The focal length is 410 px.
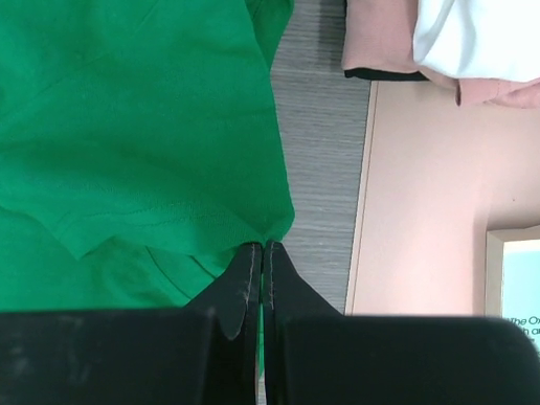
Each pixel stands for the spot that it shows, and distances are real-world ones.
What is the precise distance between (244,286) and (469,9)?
14.0cm

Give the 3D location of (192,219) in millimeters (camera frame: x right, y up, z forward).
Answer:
(-39, -8, 206)

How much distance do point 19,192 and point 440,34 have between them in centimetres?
21.9

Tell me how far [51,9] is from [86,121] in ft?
0.19

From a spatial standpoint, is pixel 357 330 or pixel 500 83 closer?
pixel 357 330

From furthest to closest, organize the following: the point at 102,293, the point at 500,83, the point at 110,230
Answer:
the point at 102,293
the point at 110,230
the point at 500,83

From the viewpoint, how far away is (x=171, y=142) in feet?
0.71

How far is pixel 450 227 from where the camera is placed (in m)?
0.25

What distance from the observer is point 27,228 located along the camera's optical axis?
0.776 feet

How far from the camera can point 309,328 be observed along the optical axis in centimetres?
3.4

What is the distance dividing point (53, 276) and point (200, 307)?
0.20 metres

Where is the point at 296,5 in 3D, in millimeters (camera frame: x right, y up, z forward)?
(15, 109, 225)

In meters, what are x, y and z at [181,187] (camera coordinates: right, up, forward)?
(-0.045, 0.008, 0.211)

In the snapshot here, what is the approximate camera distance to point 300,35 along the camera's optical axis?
229 millimetres

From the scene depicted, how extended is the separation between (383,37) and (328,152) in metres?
0.08

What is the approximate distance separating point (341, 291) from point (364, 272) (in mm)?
19

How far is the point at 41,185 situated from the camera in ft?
0.70

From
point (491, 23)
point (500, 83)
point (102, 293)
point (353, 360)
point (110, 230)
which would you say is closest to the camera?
point (353, 360)

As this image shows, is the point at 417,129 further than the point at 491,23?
Yes

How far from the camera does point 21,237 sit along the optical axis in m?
0.24

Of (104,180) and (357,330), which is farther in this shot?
(104,180)

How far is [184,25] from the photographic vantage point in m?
0.21

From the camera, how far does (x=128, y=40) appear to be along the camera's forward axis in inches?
8.32
